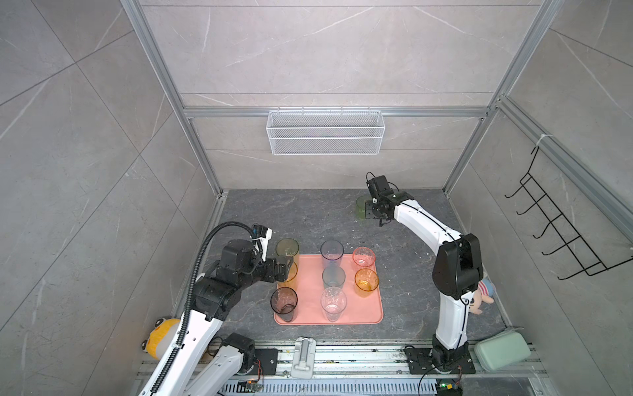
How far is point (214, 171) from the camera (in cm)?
118.3
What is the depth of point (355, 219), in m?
1.116
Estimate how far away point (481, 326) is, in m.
0.821
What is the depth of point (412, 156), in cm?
113.1
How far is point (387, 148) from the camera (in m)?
1.092
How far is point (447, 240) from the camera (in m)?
0.541
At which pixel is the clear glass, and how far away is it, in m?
(333, 303), 0.861 m
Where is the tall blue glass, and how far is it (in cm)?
(332, 250), 88.0 cm
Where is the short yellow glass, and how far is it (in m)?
(366, 280), 0.908 m
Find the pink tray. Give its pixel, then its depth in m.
(348, 293), 0.910 m
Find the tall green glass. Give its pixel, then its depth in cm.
(290, 247), 88.4 cm
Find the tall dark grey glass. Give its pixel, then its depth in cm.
(283, 303), 84.4 cm
